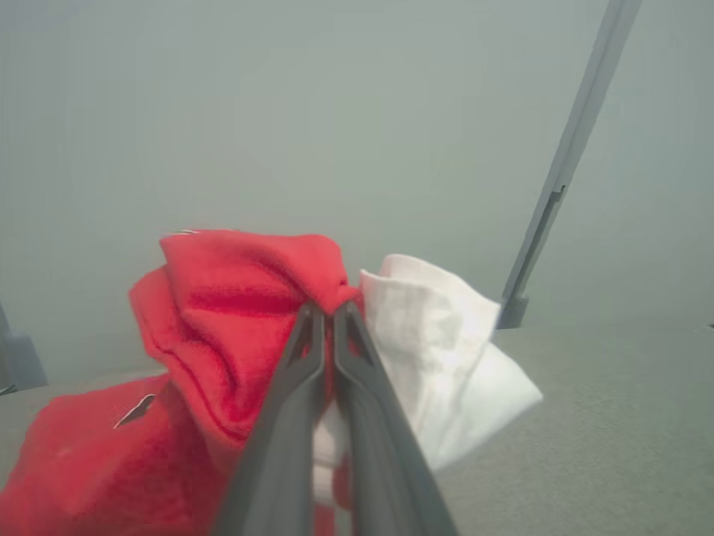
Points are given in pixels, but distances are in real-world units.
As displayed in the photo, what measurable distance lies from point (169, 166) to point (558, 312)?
976 millimetres

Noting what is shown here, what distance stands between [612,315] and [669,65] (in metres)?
0.66

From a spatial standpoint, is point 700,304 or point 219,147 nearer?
point 219,147

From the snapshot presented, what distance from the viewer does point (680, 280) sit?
1.15m

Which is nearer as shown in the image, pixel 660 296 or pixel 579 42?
pixel 579 42

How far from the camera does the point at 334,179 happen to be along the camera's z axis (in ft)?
1.97

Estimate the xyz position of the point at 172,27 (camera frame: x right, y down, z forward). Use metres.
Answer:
(-0.224, -0.291, 0.435)

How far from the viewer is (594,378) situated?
432mm

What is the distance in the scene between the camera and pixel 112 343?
59.5 cm

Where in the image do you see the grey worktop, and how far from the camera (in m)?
(639, 417), 0.377 m

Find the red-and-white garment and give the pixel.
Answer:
(216, 313)

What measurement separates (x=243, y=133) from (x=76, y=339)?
0.44 metres

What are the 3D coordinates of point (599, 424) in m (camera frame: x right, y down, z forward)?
(0.237, 0.153, 0.359)

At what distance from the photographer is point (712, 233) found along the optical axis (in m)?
1.09

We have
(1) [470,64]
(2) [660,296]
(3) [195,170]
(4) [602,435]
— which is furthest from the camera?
(2) [660,296]

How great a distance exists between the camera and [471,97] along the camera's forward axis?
24.58 inches

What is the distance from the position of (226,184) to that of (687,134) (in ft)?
3.31

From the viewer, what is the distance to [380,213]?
2.172 ft

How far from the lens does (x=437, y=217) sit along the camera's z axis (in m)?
0.71
